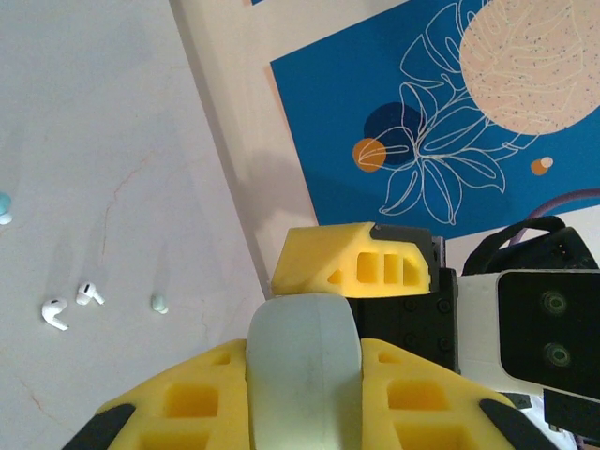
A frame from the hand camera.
viewer distance to pixel (136,120)	51.0 centimeters
pixel (540,37) camera distance	58.0 centimeters
pixel (433,397) observed depth	6.8 centimeters
